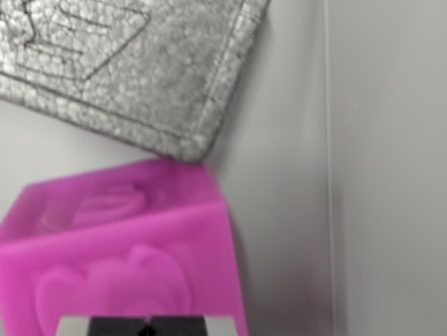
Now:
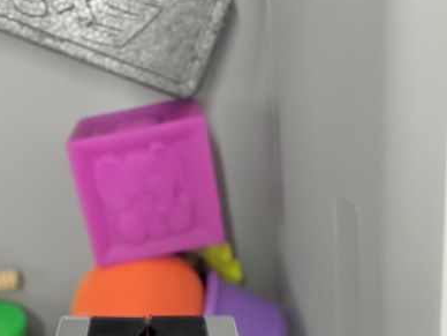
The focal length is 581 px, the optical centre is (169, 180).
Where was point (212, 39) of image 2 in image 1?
[234, 67]
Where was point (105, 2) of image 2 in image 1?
[55, 6]
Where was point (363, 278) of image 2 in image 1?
out of view
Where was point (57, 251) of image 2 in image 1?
out of view
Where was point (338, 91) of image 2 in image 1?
out of view
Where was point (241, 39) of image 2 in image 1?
[276, 64]
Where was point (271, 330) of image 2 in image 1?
out of view
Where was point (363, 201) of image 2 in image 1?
out of view
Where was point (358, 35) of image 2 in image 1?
out of view
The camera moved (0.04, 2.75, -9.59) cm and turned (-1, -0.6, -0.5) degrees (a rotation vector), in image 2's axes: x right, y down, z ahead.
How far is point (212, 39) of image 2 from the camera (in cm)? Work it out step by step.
Same point in image 1: (234, 67)
Lens distortion: small
Without the rotation = (234, 67) rotated by (1, 0.6, 0.5) degrees = (241, 57)
Disparity in x = 241 − 212 = 29 px
Pixels from centre = 241 − 169 = 72 px
Depth = (focal length × move right − pixels from centre × move ahead) ÷ disparity = (581 × 0.04 − 72 × (-9.59)) ÷ 29 = (23.24 − (-690.48)) ÷ 29 = 713.72 ÷ 29 = 24.6 cm
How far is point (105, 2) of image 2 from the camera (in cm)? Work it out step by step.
Same point in image 1: (55, 6)
Lens distortion: small
Without the rotation = (55, 6) rotated by (1, 0.6, 0.5) degrees = (62, -6)
Disparity in x = 62 − 105 = -43 px
Pixels from centre = 62 − 169 = -107 px
Depth = (focal length × move right − pixels from centre × move ahead) ÷ disparity = (581 × 0.04 − (-107) × (-9.59)) ÷ (-43) = (23.24 − 1026.13) ÷ (-43) = -1002.89 ÷ (-43) = 23.3 cm
